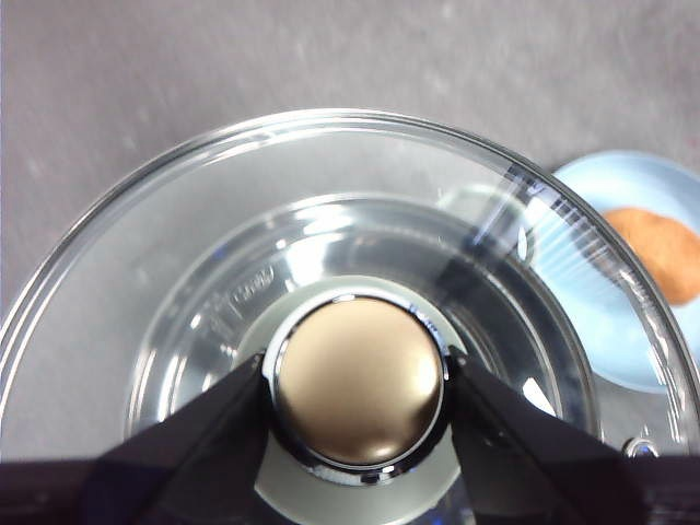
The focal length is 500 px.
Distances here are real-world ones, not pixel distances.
Question: I'd like to know the distance between the point at <242, 345> and the point at <404, 294>.
Answer: 5.4 centimetres.

Question: Who's closer to the camera, the point at <242, 345> or the point at <404, 294>?
Answer: The point at <404, 294>.

Question: Find the real distance, not the image one, between the point at <409, 327> and the point at <53, 489>.
Answer: 7.4 centimetres.

Question: Please determine whether the point at <66, 44> is closer to the camera than the point at <53, 489>. (Y/N)
Answer: N.

